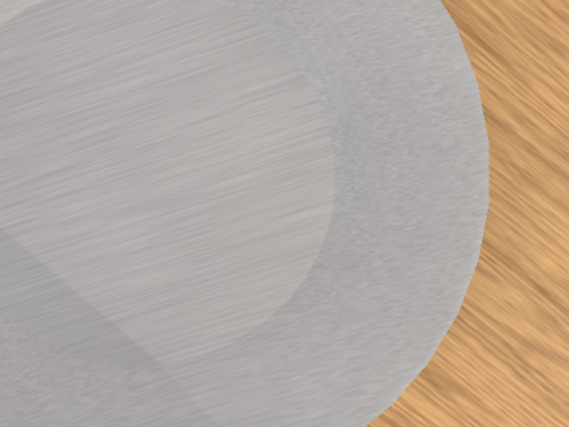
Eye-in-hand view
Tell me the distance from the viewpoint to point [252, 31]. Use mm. approximately 364 millimeters
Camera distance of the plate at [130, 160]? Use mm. approximately 380 millimeters
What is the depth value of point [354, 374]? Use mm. approximately 400 millimeters
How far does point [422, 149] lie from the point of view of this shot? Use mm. approximately 371 millimeters
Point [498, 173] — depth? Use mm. approximately 388 millimeters
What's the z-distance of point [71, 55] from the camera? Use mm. approximately 366 millimeters
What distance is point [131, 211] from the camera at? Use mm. approximately 386 millimeters
